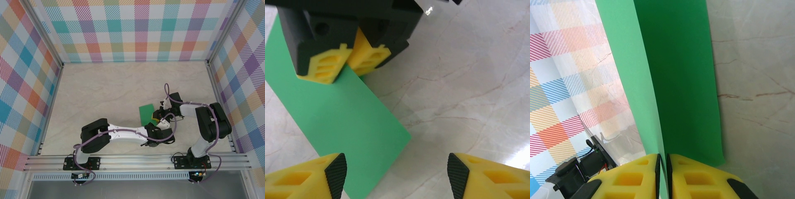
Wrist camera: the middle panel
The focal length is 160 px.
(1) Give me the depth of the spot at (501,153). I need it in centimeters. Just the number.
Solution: 11.5
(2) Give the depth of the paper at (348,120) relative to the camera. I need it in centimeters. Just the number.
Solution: 12.8
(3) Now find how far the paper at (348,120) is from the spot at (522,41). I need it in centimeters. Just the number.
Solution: 14.4
